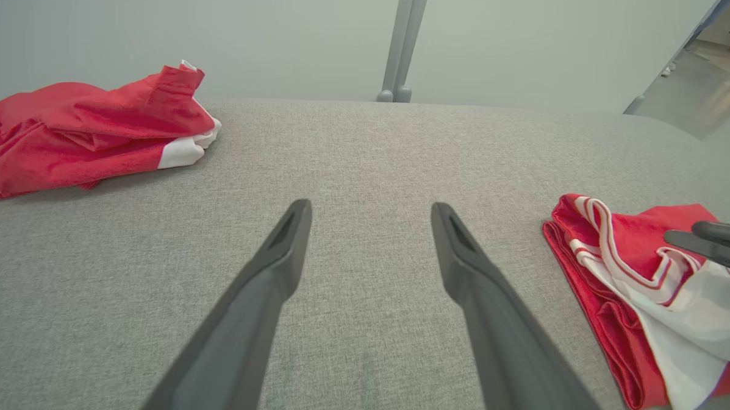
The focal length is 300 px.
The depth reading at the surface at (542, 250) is 10.2 in.
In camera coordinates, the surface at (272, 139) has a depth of 12.1 in.
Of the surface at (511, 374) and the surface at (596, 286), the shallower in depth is the surface at (511, 374).
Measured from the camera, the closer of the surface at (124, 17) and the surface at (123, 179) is the surface at (123, 179).
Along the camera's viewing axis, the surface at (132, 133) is 8.4 in out.
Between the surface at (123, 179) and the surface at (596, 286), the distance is 15.7 in.
